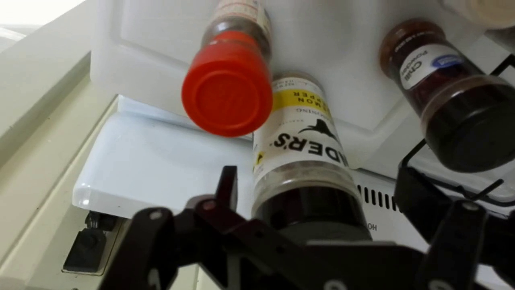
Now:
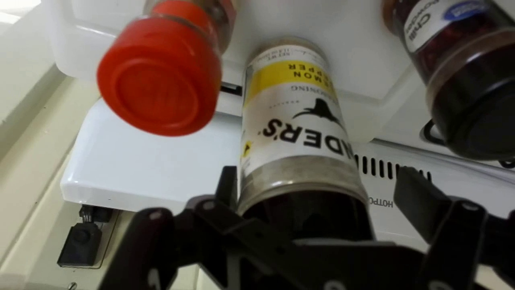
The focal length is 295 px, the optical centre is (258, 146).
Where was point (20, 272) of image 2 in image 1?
[20, 277]
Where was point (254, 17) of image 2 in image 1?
[276, 53]
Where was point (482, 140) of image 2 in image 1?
[463, 155]
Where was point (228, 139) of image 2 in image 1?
[233, 158]
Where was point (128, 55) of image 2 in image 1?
[215, 67]
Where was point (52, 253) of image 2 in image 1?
[56, 258]
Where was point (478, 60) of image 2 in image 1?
[459, 95]
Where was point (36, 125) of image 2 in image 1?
[39, 135]
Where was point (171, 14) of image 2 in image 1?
[238, 41]
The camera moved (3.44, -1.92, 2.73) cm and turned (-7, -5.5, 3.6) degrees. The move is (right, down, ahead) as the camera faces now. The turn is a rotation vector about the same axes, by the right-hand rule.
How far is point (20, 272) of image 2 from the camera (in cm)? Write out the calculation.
Match in image 1: (20, 277)
Lens distortion: small
With the camera's turn undone = (20, 277) rotated by (7, 5.5, -3.6) degrees = (79, 241)
Disparity in x = 79 - 20 = 59 px
Pixels from centre = 79 - 258 = -179 px
Depth = (focal length · move right - pixels from centre · move ahead) / disparity = (295 · 3.44 - (-179) · 2.73) / 59 = (1014.8 - (-488.67)) / 59 = 1503.47 / 59 = 25.5 cm
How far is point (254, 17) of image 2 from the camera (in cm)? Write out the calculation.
Match in image 1: (276, 53)
Lens distortion: small
With the camera's turn undone = (276, 53) rotated by (7, 5.5, -3.6) degrees = (299, 8)
Disparity in x = 299 - 254 = 45 px
Pixels from centre = 299 - 258 = 41 px
Depth = (focal length · move right - pixels from centre · move ahead) / disparity = (295 · 3.44 - 41 · 2.73) / 45 = (1014.8 - 111.93) / 45 = 902.87 / 45 = 20.1 cm
